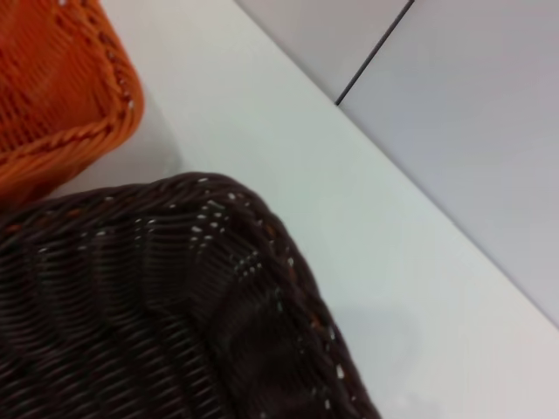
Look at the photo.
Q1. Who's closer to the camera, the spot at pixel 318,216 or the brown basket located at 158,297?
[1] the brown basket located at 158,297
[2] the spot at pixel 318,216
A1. [1] the brown basket located at 158,297

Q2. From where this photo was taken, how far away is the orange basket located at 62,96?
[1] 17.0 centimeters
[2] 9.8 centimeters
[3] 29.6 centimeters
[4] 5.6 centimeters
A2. [3] 29.6 centimeters

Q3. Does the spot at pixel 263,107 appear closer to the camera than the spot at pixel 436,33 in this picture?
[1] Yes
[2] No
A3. [2] No

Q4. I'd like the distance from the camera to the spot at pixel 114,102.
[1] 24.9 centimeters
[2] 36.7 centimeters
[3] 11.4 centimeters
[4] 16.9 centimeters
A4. [1] 24.9 centimeters

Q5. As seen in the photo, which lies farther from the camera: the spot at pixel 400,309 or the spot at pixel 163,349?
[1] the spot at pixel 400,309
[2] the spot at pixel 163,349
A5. [1] the spot at pixel 400,309

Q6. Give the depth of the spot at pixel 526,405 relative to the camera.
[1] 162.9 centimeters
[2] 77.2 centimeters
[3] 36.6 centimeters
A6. [3] 36.6 centimeters

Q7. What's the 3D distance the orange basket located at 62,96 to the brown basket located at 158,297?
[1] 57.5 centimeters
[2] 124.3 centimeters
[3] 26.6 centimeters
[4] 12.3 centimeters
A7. [4] 12.3 centimeters

